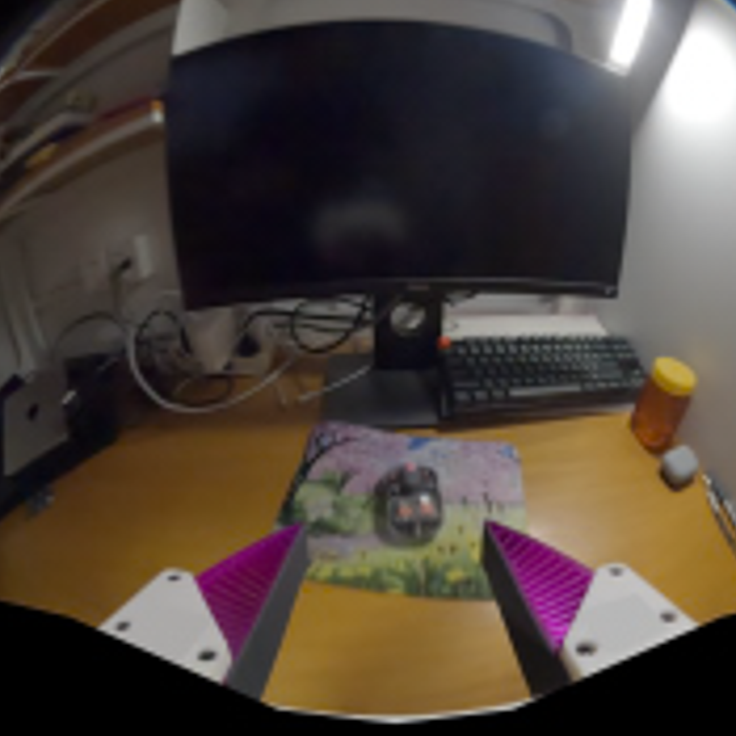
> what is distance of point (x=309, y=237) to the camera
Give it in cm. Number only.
37.1
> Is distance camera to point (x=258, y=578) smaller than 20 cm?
Yep
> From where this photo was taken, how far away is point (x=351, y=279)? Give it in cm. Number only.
39.7
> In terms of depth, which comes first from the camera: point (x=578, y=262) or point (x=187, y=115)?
point (x=187, y=115)
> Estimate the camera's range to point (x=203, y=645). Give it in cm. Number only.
6.4
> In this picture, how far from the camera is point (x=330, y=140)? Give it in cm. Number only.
31.9
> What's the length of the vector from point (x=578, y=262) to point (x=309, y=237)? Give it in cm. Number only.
32.2
